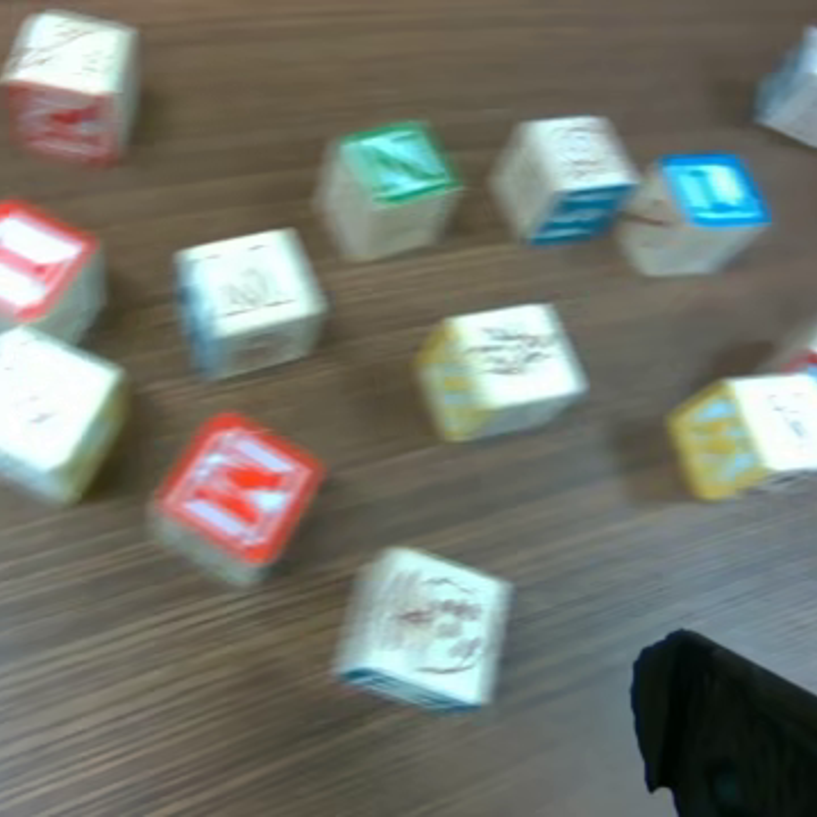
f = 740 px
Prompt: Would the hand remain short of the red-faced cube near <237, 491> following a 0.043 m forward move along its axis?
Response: Yes.

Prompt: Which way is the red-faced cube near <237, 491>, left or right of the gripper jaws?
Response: Left.

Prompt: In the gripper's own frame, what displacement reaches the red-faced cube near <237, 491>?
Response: 0.016 m left / 0.025 m down / 0.082 m forward.

